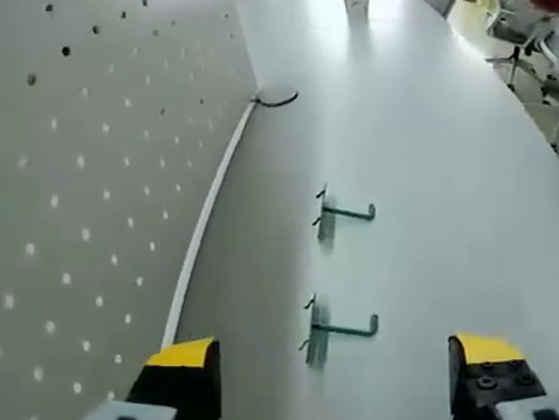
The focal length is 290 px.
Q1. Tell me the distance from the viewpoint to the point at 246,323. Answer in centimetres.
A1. 18.6

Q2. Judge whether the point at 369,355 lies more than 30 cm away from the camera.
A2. No

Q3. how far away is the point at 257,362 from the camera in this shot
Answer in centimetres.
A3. 16.8

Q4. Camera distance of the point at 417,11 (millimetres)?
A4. 555

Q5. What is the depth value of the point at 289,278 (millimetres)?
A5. 200

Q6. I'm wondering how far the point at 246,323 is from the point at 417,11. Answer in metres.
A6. 0.776

